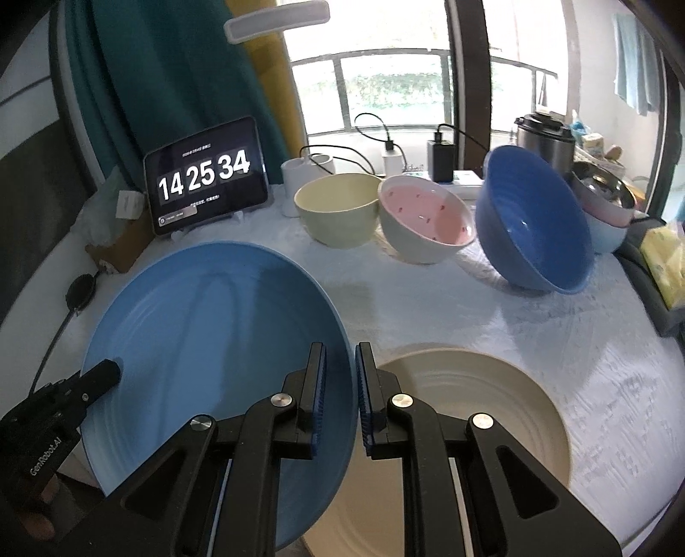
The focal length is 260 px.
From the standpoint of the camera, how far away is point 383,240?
0.338m

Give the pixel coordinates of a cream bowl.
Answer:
[338,210]

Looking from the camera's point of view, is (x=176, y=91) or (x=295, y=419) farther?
(x=176, y=91)

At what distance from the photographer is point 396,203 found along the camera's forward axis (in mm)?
312

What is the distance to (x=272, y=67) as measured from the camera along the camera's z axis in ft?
1.051

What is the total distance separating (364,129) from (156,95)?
5.521ft

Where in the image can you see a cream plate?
(471, 411)

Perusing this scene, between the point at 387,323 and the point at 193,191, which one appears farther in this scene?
the point at 193,191

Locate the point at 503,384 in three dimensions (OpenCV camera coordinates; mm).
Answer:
(119, 75, 153)

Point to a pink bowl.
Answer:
(428, 218)

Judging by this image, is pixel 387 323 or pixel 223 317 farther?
pixel 387 323

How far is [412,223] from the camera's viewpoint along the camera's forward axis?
1.066ft

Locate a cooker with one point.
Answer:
(546, 137)

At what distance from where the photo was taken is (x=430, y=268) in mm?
289

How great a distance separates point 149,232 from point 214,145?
8.74 inches

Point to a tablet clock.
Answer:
[205,175]

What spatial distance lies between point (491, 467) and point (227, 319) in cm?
17.7

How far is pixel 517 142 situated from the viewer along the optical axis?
0.246 m

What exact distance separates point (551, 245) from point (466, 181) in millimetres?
199

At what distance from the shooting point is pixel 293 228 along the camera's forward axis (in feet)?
1.283

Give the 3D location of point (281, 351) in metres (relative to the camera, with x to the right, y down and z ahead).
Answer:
(-0.036, 0.045, 0.158)

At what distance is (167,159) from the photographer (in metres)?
0.390

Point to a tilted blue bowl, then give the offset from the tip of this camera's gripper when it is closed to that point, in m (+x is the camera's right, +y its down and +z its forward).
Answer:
(534,223), offset (0.236, -0.105, 0.121)
